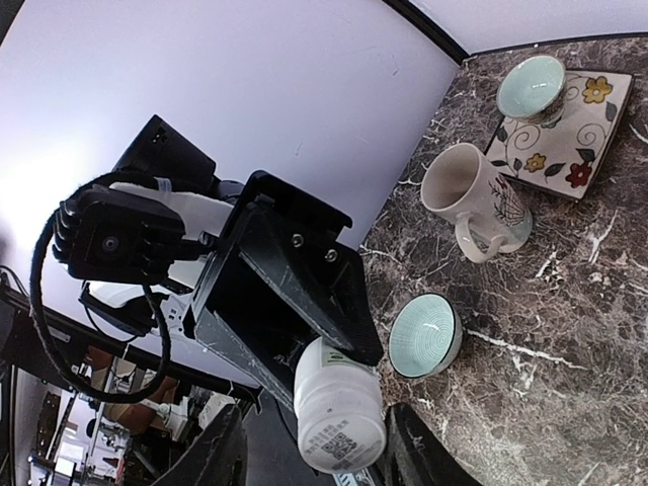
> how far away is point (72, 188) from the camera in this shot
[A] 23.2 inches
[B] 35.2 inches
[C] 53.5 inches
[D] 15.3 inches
[A] 23.2 inches
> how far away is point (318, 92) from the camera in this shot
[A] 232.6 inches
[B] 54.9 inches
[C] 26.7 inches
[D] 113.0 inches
[C] 26.7 inches
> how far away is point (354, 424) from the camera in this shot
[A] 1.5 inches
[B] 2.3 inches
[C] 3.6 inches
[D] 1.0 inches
[C] 3.6 inches
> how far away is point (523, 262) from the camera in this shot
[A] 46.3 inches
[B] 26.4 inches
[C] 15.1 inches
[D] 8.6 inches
[C] 15.1 inches
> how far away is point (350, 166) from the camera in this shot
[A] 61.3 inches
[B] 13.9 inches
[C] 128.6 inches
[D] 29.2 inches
[D] 29.2 inches
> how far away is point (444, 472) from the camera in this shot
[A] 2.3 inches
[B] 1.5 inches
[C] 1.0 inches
[A] 2.3 inches
